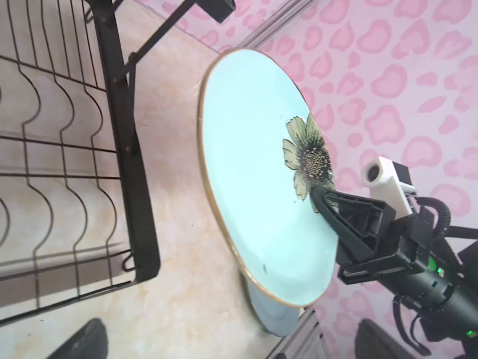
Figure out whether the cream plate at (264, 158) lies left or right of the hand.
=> right
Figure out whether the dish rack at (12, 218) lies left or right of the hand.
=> left
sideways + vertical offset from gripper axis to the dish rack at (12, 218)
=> 21.3 centimeters to the left, then 5.4 centimeters down.
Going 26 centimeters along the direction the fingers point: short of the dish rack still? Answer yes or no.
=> No.
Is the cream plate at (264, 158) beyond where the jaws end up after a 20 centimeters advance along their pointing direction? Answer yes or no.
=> No.
